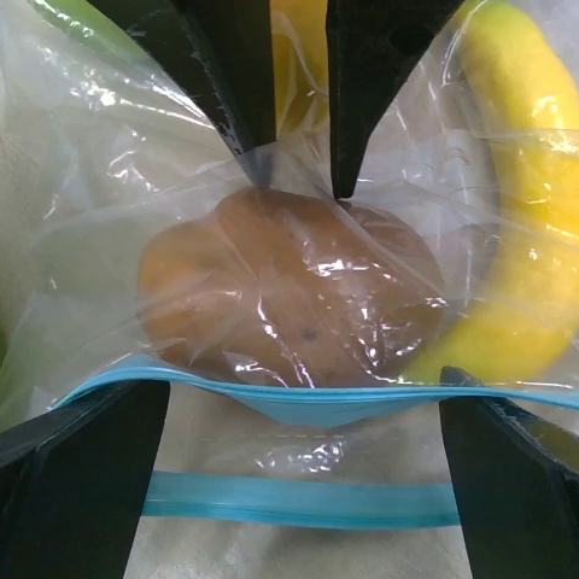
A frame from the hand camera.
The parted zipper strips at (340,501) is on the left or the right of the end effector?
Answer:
Right
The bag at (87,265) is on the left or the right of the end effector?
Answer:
Left
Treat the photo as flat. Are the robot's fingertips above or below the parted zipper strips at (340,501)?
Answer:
Above
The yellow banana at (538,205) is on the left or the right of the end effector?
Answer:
Right
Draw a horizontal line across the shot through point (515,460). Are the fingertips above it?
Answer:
Yes
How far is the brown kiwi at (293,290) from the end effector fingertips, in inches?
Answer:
Around 1.0in
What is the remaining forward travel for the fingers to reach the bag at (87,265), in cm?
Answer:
Around 5.6cm
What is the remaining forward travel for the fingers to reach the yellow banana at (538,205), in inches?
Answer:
Around 2.3in
